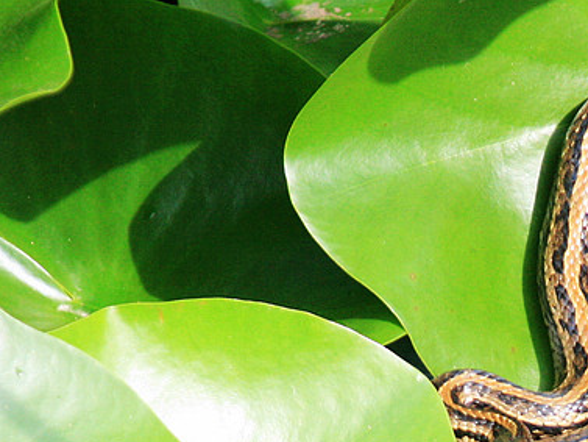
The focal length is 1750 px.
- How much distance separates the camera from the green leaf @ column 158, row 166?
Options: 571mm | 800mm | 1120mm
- 571mm
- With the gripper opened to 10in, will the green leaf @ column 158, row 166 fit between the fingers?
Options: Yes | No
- Yes
